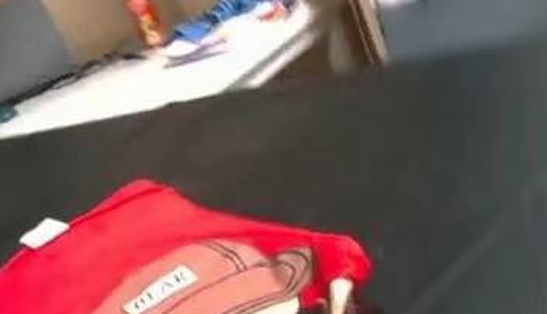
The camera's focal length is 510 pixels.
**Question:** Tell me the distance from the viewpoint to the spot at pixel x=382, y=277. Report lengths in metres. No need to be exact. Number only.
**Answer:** 0.26

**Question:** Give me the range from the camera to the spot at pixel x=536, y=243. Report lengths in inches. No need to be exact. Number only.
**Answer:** 9

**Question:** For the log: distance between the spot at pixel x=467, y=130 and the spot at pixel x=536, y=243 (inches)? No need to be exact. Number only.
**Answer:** 5

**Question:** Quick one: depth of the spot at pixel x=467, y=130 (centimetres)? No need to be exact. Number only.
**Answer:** 35

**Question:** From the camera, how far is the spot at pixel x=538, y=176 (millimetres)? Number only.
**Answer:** 277

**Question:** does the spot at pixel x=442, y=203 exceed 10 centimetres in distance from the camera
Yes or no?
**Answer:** Yes.

